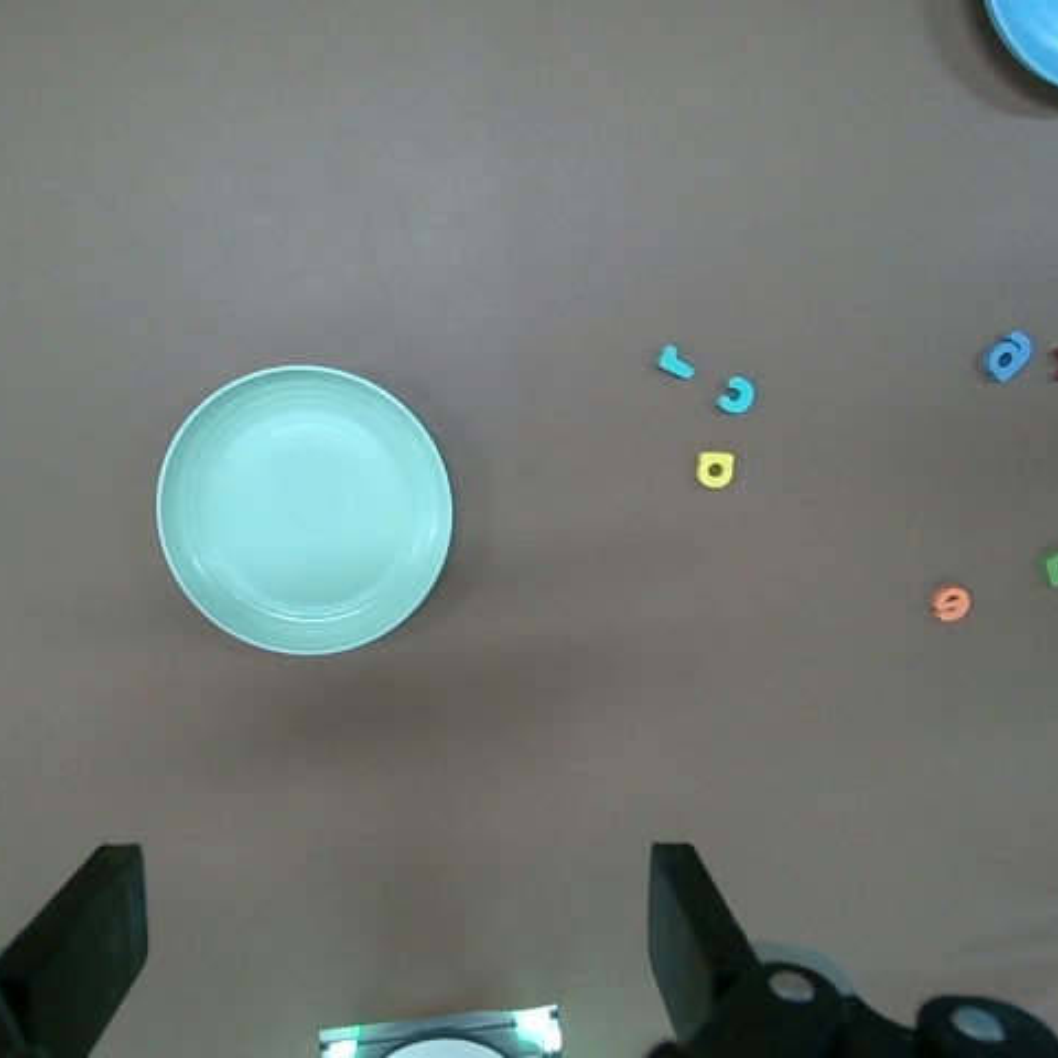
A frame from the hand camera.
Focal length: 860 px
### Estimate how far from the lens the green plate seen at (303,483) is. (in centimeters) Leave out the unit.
59.4

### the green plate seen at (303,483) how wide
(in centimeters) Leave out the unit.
19.7

